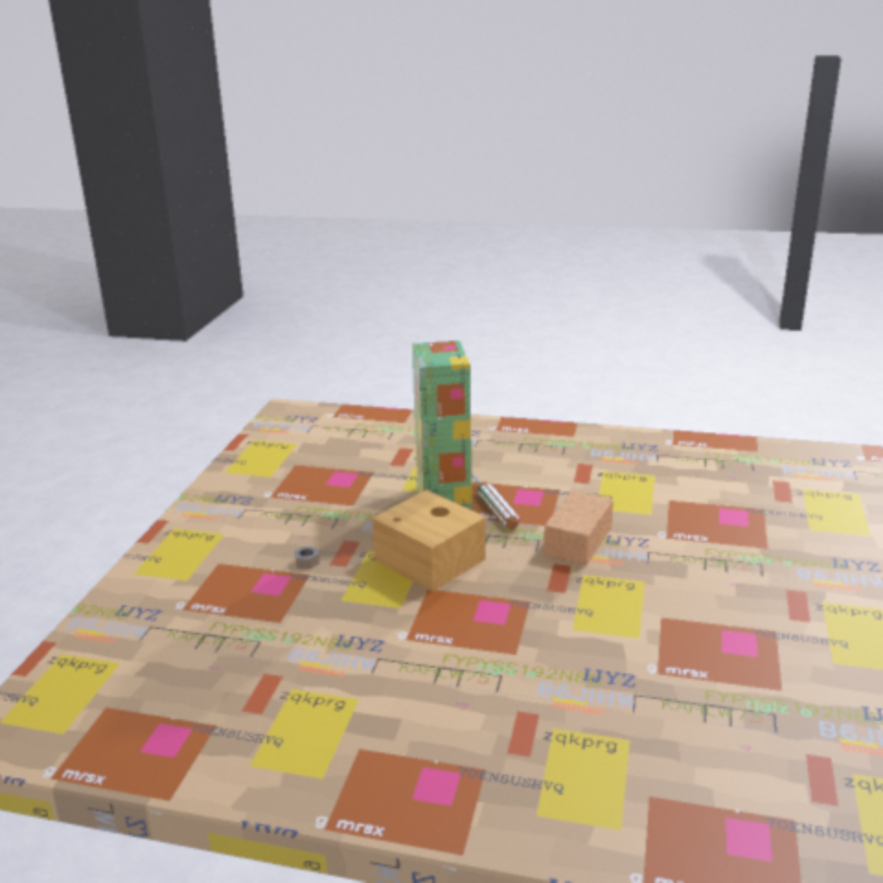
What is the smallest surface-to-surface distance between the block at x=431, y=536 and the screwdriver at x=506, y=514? 4.7 cm
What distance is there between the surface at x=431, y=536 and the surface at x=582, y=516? 13.7 cm
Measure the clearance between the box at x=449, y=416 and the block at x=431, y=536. 2.2 cm
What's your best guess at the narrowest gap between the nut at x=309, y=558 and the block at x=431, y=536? 4.7 cm
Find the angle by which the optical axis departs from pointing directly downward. 64 deg
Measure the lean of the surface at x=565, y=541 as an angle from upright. 1 deg
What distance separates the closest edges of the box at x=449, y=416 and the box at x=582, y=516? 8.4 cm
